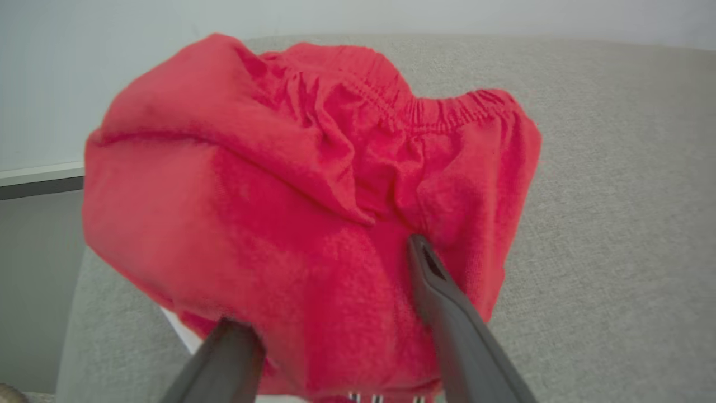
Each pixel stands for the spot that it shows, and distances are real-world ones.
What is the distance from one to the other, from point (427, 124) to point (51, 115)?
0.555m

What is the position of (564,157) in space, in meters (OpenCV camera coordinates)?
(0.133, -0.042, 0.172)

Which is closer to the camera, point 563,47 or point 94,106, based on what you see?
point 563,47

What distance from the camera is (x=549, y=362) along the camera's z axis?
11.4 centimetres

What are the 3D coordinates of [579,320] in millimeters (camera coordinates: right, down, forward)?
(103, 45, 123)

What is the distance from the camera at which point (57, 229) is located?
0.472 meters

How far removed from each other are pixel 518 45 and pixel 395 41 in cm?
10.4

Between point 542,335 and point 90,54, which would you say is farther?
point 90,54

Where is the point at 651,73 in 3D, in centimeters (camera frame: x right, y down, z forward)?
(25.7, -13.1, 22.1)

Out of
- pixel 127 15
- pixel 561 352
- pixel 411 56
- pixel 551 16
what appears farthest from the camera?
pixel 551 16

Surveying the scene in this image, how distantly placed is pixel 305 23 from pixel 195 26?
0.131 meters

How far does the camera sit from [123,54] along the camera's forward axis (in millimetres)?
330

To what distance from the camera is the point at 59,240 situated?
462mm

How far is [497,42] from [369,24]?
0.651ft

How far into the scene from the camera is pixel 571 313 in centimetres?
12.4

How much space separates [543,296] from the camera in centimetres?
12.7

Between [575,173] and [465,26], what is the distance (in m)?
0.315

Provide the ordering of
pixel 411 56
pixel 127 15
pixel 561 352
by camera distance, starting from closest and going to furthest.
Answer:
pixel 561 352, pixel 411 56, pixel 127 15

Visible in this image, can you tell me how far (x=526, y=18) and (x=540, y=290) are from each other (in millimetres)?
416

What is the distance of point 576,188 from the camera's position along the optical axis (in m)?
0.159

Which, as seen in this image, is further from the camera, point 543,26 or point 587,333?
point 543,26

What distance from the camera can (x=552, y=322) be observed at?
12.1cm

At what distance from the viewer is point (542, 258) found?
0.135m
